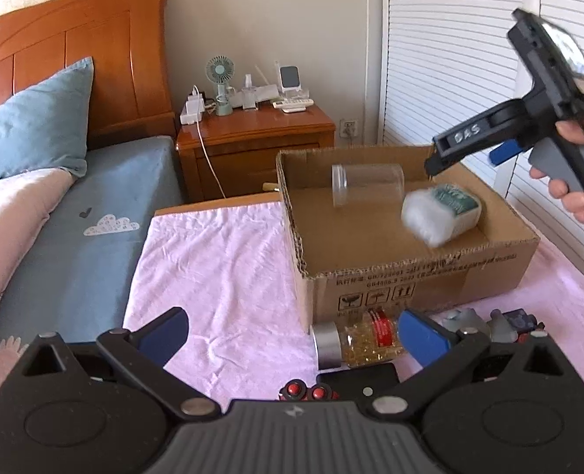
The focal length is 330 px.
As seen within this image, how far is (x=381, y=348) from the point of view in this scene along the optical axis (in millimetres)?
239

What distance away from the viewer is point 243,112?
3.430 ft

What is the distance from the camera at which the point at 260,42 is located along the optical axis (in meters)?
1.078

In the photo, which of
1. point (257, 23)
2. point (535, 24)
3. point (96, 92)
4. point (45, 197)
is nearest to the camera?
point (535, 24)

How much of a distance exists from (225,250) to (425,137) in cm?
90.7

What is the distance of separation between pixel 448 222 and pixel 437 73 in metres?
0.784

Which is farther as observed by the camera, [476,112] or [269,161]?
[269,161]

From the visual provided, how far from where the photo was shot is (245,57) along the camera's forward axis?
1.096 m

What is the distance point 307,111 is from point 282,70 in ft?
0.544

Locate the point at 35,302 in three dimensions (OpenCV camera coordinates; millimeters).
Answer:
(-440, 114, 424)

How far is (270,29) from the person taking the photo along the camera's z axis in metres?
1.056

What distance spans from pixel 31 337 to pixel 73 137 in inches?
25.27

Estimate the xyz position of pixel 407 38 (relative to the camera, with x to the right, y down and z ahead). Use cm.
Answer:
(41.0, -70.6, 95.3)

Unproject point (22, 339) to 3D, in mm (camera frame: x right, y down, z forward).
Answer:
(-421, 161, 362)

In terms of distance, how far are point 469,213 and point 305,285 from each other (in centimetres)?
21.8

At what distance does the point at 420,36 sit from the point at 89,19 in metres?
1.126

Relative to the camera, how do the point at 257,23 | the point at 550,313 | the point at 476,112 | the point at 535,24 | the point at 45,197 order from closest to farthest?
the point at 535,24
the point at 550,313
the point at 45,197
the point at 476,112
the point at 257,23

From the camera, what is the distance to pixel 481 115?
0.196 m

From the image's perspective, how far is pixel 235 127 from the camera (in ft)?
3.009

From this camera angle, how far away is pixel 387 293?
0.262 metres

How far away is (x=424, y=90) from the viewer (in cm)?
95.2

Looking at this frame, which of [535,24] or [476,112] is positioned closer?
[535,24]

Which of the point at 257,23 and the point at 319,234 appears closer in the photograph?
the point at 319,234
